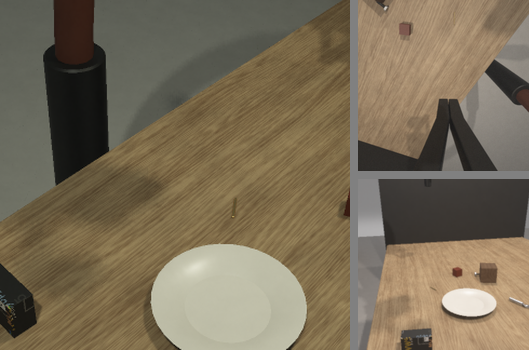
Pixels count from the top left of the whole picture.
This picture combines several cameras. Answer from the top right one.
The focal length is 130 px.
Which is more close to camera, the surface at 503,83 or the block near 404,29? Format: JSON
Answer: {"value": "block near 404,29"}
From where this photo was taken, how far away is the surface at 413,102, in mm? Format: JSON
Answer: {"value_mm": 509}
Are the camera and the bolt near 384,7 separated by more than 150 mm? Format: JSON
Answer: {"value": true}
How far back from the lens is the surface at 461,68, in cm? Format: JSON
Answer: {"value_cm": 46.0}
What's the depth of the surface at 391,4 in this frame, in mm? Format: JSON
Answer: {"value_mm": 362}
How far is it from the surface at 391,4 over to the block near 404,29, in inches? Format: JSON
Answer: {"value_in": 3.0}
